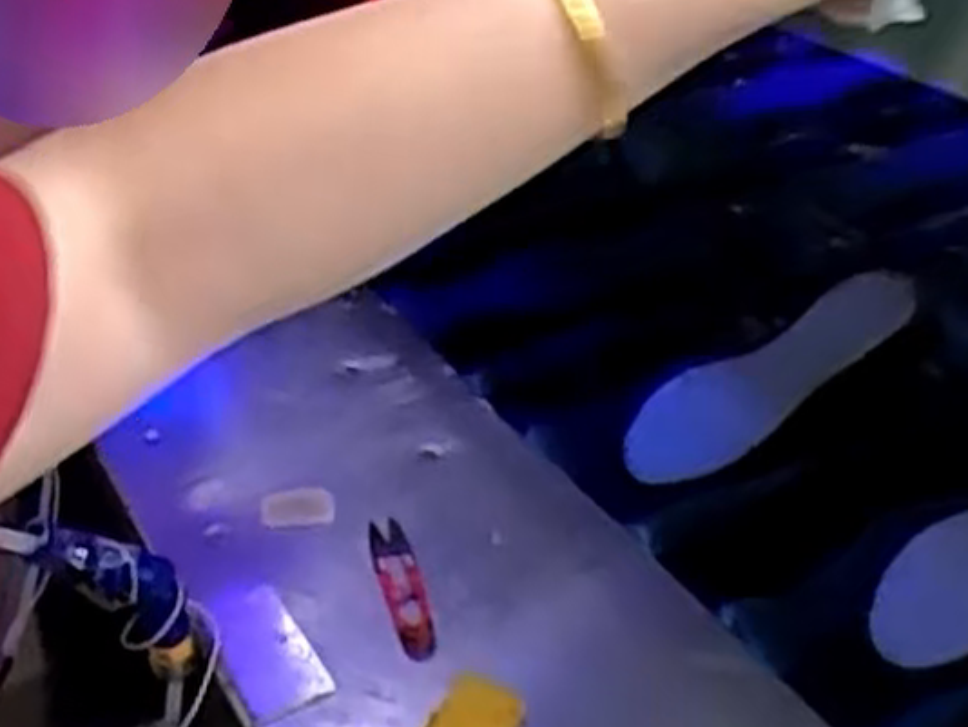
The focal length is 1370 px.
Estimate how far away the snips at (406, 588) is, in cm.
74.2
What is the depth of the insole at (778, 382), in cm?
91.6
